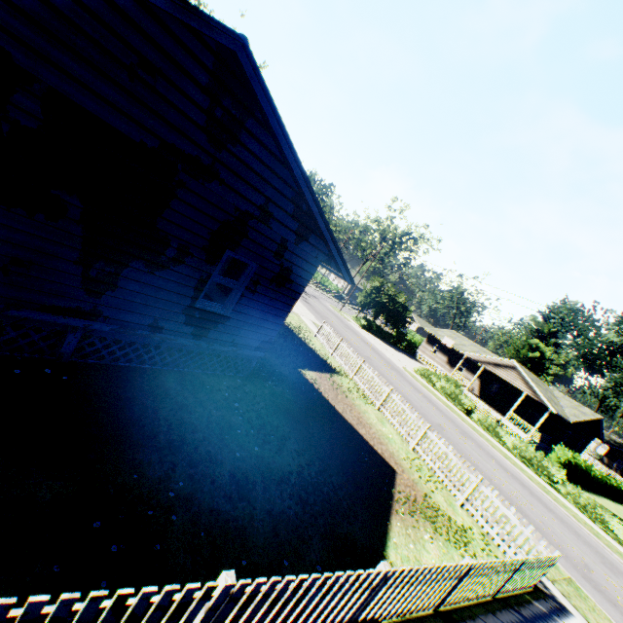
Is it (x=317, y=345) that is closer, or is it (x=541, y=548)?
(x=541, y=548)

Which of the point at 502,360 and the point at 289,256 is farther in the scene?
the point at 502,360

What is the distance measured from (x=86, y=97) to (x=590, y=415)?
152 feet

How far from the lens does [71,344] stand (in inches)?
242

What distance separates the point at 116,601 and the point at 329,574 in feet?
7.70

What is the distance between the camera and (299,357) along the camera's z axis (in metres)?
15.1

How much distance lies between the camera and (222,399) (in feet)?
27.0

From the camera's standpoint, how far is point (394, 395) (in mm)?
14422

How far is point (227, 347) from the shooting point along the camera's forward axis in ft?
28.8

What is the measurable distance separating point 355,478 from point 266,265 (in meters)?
6.27

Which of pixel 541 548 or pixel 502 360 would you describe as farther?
pixel 502 360

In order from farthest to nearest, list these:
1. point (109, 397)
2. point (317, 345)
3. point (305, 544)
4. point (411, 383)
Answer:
point (411, 383), point (317, 345), point (109, 397), point (305, 544)

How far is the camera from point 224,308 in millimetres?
11461

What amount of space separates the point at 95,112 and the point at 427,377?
31863mm

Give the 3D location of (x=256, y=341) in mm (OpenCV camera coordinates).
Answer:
(-1679, 906, 9508)

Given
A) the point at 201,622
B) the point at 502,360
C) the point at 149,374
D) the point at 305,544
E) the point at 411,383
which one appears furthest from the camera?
the point at 502,360

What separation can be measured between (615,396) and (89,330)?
95.0 ft

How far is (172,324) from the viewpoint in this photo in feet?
24.1

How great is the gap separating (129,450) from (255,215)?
17.4 ft

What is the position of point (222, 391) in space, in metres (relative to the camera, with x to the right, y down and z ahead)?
(-2.45, 2.21, 8.56)

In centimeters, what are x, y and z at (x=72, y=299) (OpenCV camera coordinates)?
(-441, -22, 574)

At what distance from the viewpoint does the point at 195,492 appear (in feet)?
17.4

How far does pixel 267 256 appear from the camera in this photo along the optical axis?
809 cm
